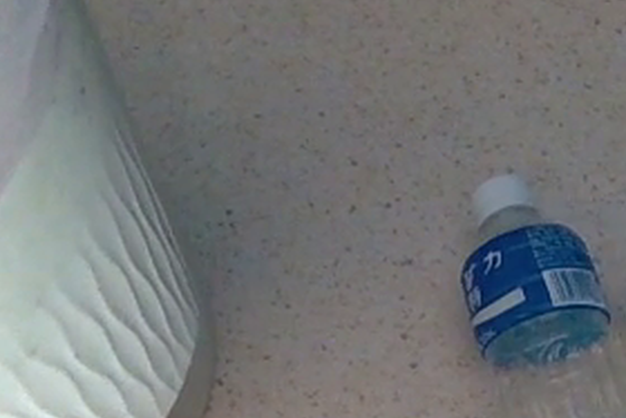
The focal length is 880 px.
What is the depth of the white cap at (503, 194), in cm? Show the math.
Actual size ≈ 2.9 cm
Opposite edges: (475, 205), (527, 186)
Size in pixels = √((527 − 475)² + (205 − 186)²) = 55 px
Depth = focal length × actual size / size in pixels = 880 × 2.9 / 55 = 46.4 cm
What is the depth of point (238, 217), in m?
0.507
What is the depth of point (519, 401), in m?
0.429
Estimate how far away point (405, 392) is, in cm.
45.1
